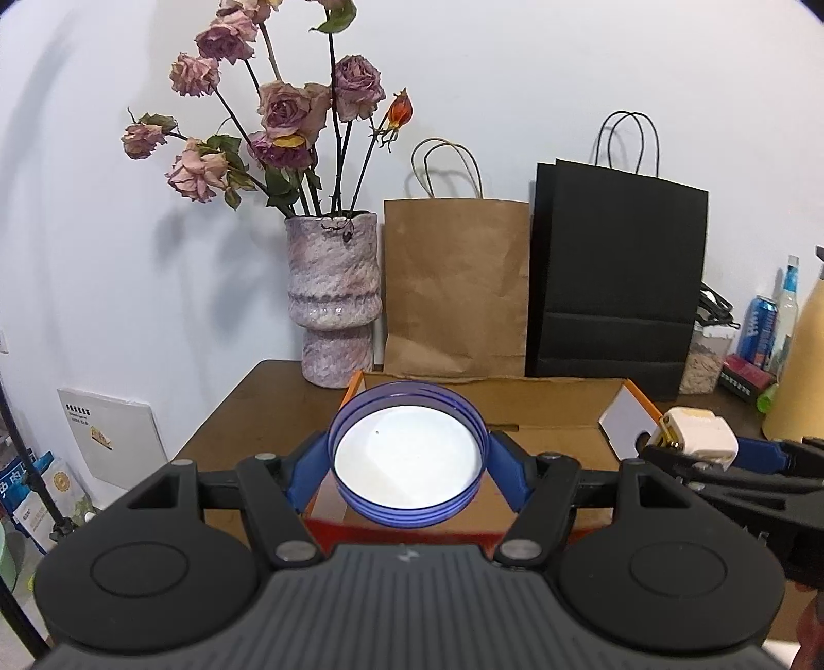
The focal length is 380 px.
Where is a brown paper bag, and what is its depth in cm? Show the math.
Location: (456, 254)
Opposite edges: (384, 256), (528, 259)
Size in pixels = √((528 - 384)² + (259 - 256)²) = 144 px
Actual size ≈ 20.3 cm
Depth = focal length · actual size / size in pixels = 380 · 20.3 / 144 = 53.6 cm
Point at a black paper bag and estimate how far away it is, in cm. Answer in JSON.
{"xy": [616, 245], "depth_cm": 43.9}
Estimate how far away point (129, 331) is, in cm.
66.8
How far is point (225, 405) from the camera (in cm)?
48.2
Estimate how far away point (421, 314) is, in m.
0.545
